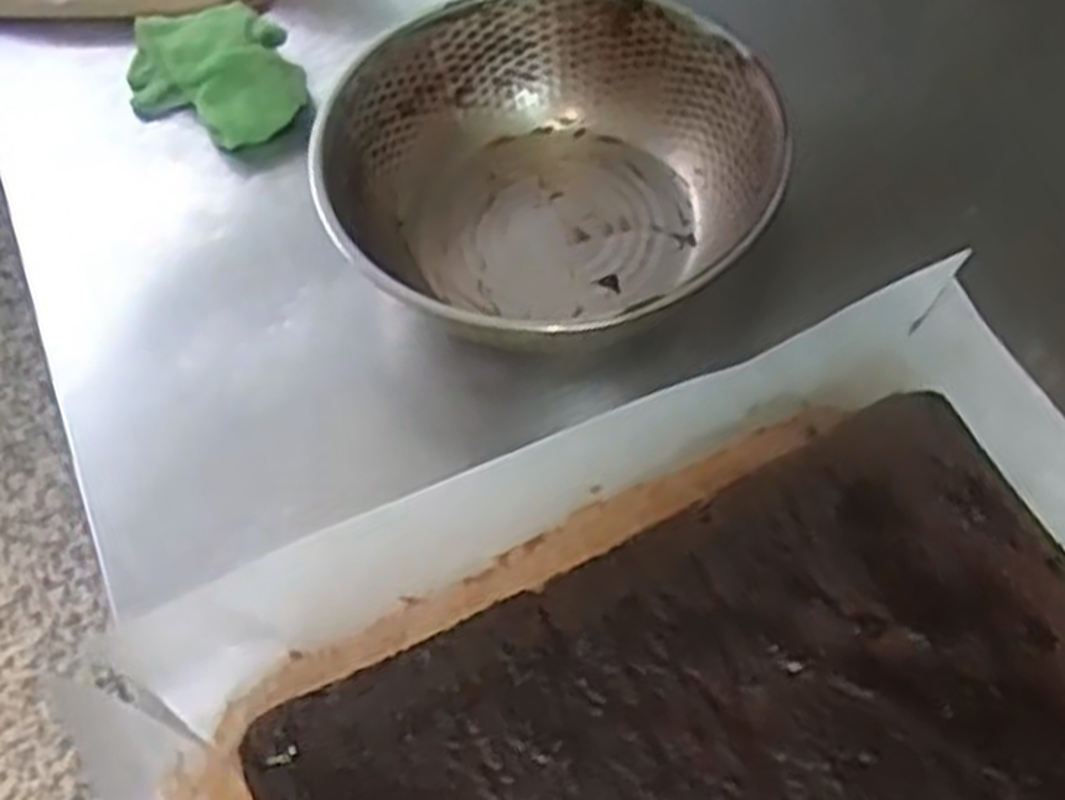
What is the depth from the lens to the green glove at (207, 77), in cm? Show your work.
Edges: (126, 79), (307, 79)
Actual size parallel to the image plane ≈ 11.7 cm
Size in the image = 307 - 126 = 181 px
Focal length ≈ 1150 px
Distance = focal length · actual size / size in the image = 1150 · 11.7 / 181 = 74.3 cm
